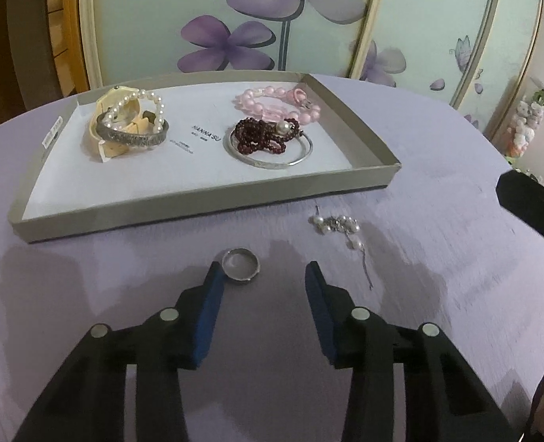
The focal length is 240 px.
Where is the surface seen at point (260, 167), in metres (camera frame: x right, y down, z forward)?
(-0.008, -0.041, 0.184)

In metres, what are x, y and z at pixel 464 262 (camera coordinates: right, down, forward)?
(0.165, 0.038, 0.158)

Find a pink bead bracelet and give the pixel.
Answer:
[278, 105]

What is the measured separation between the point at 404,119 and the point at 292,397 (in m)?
0.371

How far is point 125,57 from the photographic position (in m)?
0.453

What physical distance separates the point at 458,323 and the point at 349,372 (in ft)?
0.314

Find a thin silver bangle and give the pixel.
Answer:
(270,165)

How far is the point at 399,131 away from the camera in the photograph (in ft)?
0.903

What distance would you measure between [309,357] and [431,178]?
0.224 meters

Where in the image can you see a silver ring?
(240, 263)

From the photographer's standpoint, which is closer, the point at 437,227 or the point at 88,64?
the point at 437,227

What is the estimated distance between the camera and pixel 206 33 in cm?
48.4

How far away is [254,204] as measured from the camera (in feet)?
0.529

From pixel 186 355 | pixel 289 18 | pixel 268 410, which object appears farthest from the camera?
pixel 289 18

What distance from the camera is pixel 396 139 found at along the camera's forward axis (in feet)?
0.846

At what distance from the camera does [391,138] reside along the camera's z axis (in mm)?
256

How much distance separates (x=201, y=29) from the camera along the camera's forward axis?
0.470 meters

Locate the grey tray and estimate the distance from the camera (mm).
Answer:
(187,208), 137 mm

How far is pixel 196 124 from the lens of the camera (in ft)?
0.689

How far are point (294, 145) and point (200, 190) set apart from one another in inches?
4.38

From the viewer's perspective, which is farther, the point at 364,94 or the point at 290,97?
the point at 364,94
